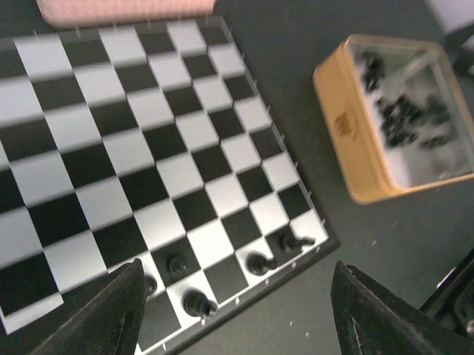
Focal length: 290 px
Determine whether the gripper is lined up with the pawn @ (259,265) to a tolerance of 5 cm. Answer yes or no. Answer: No.
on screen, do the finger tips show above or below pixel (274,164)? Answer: Below.
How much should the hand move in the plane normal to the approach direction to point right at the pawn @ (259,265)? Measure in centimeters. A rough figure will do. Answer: Right: 2 cm; down: 10 cm.
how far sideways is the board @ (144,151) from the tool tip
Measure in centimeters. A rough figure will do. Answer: Left: 8 cm.
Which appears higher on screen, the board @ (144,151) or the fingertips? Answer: The board @ (144,151).
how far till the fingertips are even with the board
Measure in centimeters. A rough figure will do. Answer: 15 cm.
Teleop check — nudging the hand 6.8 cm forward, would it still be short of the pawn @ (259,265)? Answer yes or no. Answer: Yes.
